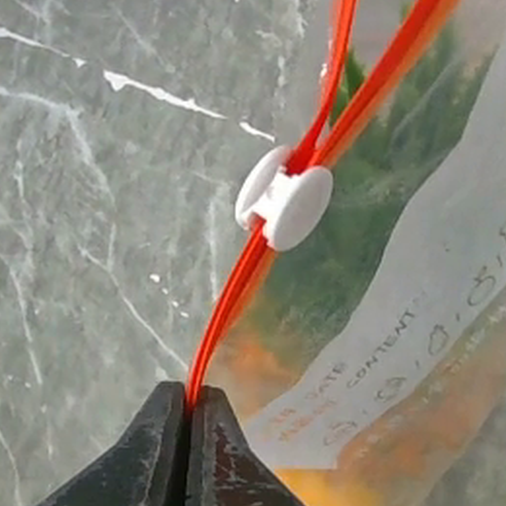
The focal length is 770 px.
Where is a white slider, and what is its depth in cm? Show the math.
Location: (290, 203)
Opposite edges: (247, 177), (317, 219)
Size in the image = sqrt((317 - 247)**2 + (219 - 177)**2) = 82 px
Actual size ~ 1.4 cm
Depth = focal length * actual size / size in the image = 770 * 1.4 / 82 = 13.1 cm
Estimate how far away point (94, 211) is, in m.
0.476
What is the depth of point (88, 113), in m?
0.491
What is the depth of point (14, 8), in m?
0.540
